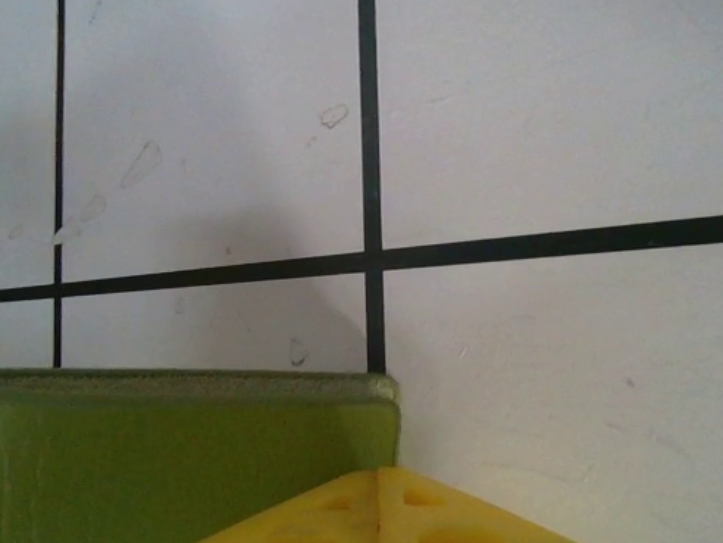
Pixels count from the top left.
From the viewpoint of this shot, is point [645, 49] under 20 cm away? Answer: Yep
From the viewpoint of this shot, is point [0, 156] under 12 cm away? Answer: Nope
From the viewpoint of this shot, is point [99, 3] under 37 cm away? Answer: Yep
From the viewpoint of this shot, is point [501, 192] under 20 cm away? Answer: Yep
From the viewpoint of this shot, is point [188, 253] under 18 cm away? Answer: Yep
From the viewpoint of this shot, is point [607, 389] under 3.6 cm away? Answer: Nope
